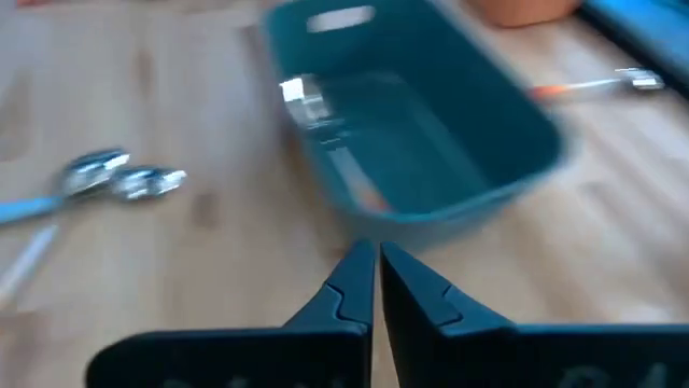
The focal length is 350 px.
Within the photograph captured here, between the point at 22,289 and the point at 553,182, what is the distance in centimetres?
37.9

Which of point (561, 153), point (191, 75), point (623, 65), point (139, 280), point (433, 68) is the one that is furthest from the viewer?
point (623, 65)

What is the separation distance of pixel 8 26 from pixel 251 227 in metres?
0.354

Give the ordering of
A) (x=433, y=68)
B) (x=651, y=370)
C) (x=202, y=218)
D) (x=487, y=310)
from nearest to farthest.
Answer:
(x=651, y=370) → (x=487, y=310) → (x=202, y=218) → (x=433, y=68)

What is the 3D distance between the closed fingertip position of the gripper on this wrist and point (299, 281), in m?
0.128

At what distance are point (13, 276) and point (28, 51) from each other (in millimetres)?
243

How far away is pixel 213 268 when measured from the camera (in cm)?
22.5

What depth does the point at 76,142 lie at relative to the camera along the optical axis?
0.274 m

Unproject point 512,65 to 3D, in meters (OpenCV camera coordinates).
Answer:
(0.173, -0.138, 0.371)

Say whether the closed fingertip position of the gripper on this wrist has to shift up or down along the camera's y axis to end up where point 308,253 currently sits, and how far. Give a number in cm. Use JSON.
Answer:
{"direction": "down", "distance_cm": 2.2}

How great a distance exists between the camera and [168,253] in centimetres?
22.8

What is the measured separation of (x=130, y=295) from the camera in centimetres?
21.2

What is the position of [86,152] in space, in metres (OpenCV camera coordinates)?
(-0.206, -0.033, 0.269)

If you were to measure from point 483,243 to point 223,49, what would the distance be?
0.309m

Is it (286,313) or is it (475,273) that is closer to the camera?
(286,313)

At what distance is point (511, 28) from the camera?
0.411 meters

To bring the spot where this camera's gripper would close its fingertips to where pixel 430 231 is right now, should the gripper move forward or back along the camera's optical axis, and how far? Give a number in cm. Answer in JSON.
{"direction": "forward", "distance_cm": 7.3}

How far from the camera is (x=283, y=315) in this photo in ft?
0.695

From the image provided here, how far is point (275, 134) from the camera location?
0.294 m

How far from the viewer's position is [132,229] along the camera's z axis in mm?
236

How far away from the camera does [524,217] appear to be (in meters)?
0.264

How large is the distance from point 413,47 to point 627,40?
0.902ft

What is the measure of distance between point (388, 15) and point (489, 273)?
0.727 ft

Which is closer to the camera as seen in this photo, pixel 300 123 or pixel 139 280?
pixel 139 280

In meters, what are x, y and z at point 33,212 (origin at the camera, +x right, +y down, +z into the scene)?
(-0.215, 0.013, 0.234)

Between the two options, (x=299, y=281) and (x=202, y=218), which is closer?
(x=299, y=281)

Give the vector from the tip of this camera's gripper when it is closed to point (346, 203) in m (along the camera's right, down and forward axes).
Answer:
(-0.013, -0.014, 0.062)
